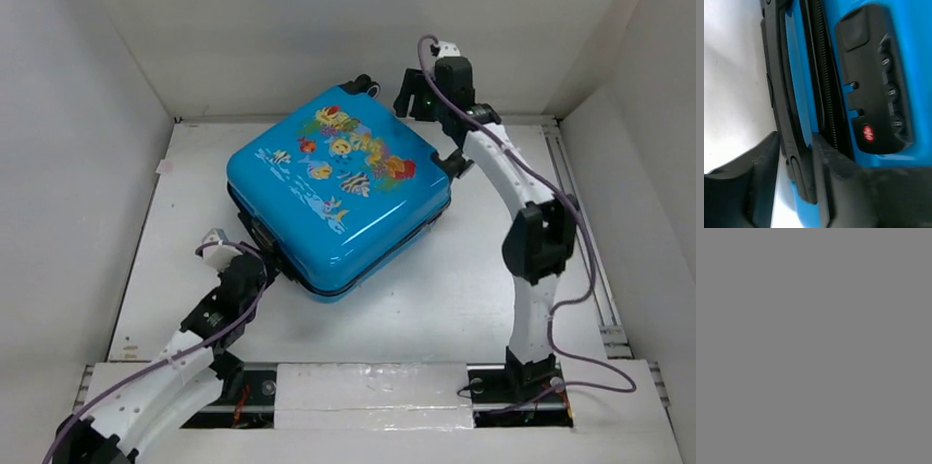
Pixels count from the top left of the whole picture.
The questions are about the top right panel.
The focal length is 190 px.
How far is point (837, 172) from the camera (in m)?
0.068
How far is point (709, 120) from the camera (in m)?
0.196
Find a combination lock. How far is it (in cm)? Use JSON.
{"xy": [875, 93], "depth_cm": 10.9}
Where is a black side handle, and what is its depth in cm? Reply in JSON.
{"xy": [783, 93], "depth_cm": 15.9}
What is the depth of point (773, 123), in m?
0.239
